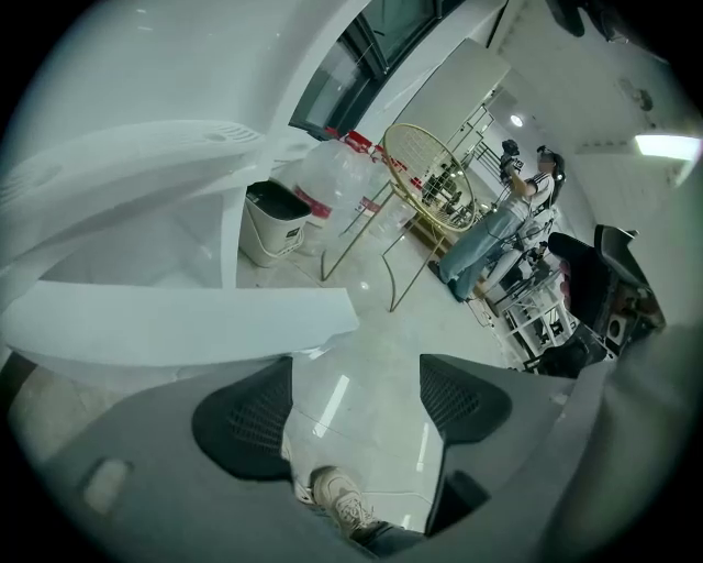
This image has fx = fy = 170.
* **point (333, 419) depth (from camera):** 37.2 cm.
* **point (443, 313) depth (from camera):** 111.5 cm.
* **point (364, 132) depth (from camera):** 110.9 cm.
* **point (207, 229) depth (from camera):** 21.5 cm.
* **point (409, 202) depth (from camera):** 54.1 cm.
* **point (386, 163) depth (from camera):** 90.0 cm.
